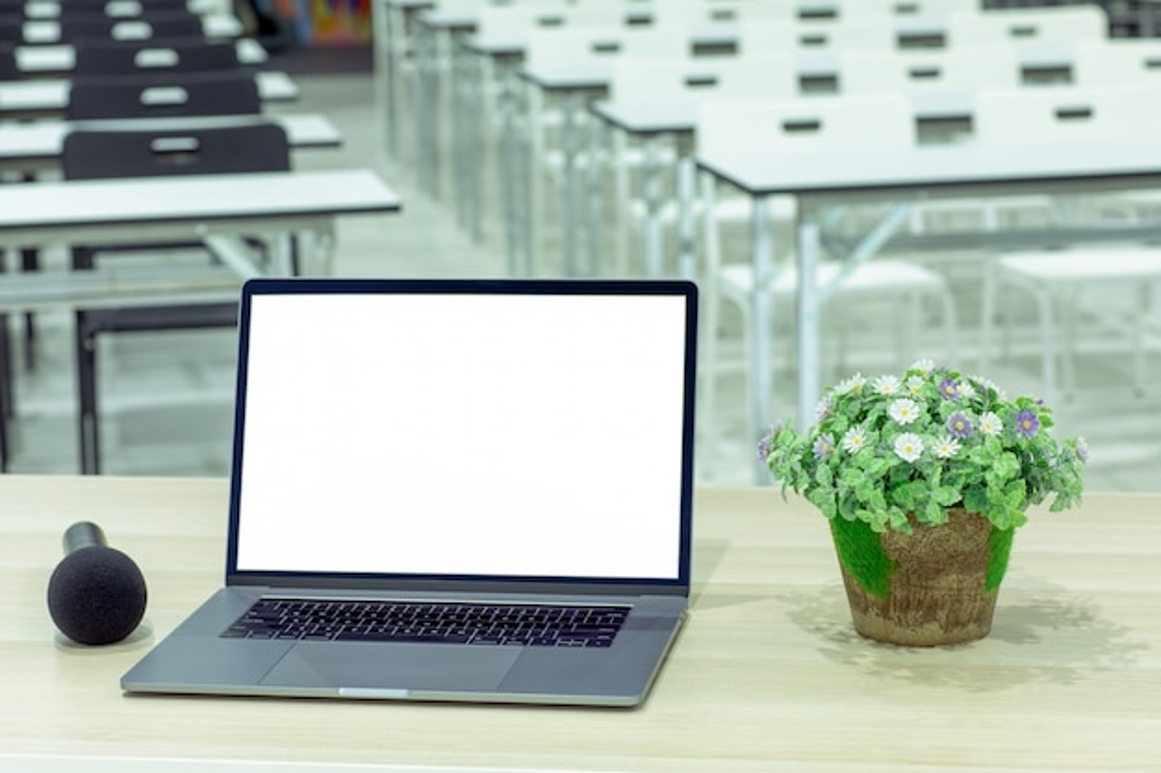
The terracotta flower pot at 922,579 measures 0.11 meters across.
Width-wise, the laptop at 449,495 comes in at 0.34 meters.
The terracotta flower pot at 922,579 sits 2.20 meters from the camera.
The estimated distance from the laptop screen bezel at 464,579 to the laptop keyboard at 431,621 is 0.06 meters.
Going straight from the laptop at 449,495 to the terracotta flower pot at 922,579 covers 0.37 meters.
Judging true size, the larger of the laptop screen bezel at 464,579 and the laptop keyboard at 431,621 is the laptop screen bezel.
